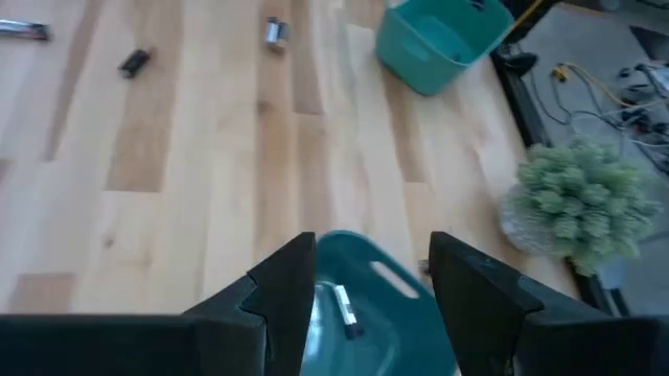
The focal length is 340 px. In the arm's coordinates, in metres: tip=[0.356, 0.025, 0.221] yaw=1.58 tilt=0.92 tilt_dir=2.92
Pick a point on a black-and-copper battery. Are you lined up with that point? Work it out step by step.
Black-and-copper battery: at (28, 30)
Going straight down, the gripper lands at: (277, 334)
Error right in the picture ≈ -0.281 m
Error up in the picture ≈ 0.272 m
Picture right, in the arm's axes = (cos(yaw), sin(yaw)) = (cos(1.58), sin(1.58)) = (-0.009, 1.000)
Picture up, in the arm's axes = (-sin(yaw), cos(yaw)) = (-1.000, -0.009)
Move = error right · picture right + error up · picture up = -0.281 · (-0.009, 1.000) + 0.272 · (-1.000, -0.009) = (-0.269, -0.283) m
Target = tip + move = (0.356, 0.025) + (-0.269, -0.283) = (0.087, -0.258) m
Distance to move = √((-0.269)² + (-0.283)²) = 0.390 m
Lined up (within 0.02 m)? 0.390 ≥ 0.02, so no
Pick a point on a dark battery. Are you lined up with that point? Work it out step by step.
Dark battery: at (138, 59)
Going straight down, the gripper lands at: (277, 334)
Error right in the picture ≈ -0.180 m
Error up in the picture ≈ 0.268 m
Picture right, in the arm's axes = (cos(yaw), sin(yaw)) = (cos(1.58), sin(1.58)) = (-0.009, 1.000)
Picture up, in the arm's axes = (-sin(yaw), cos(yaw)) = (-1.000, -0.009)
Move = error right · picture right + error up · picture up = -0.180 · (-0.009, 1.000) + 0.268 · (-1.000, -0.009) = (-0.266, -0.182) m
Target = tip + move = (0.356, 0.025) + (-0.266, -0.182) = (0.090, -0.157) m
Distance to move = √((-0.266)² + (-0.182)²) = 0.322 m
Lined up (within 0.02 m)? 0.322 ≥ 0.02, so no
